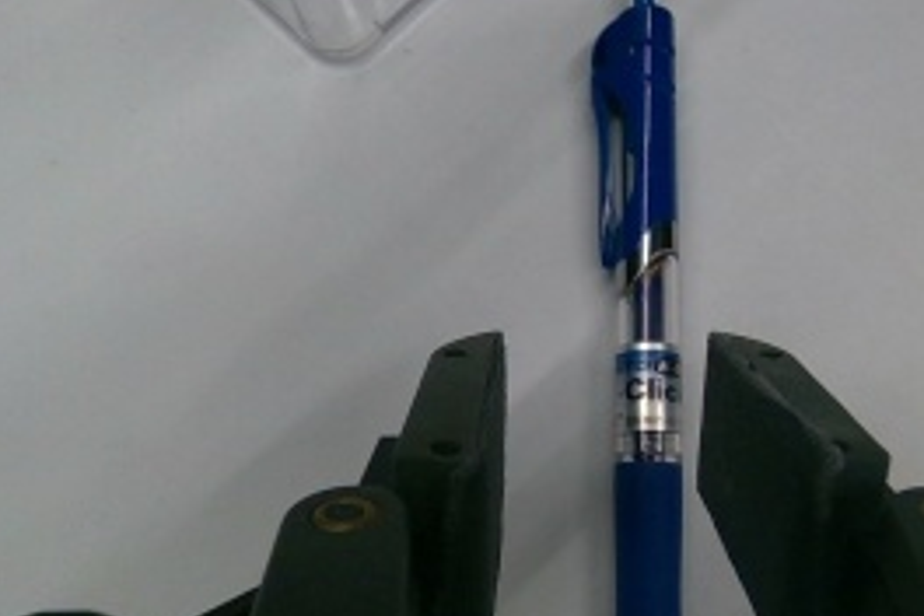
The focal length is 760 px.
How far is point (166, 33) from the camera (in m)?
0.148
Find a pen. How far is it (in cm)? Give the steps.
Position in the image: (631, 47)
Opposite edges: (617, 387), (680, 386)
Span in the image = sqrt((680 - 617)**2 + (387 - 386)**2) = 63 px
Real span ~ 1.1 cm
Depth = focal length * real span / span in the image = 760 * 1.1 / 63 = 13.3 cm
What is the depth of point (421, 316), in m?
0.141
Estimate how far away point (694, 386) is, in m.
0.141
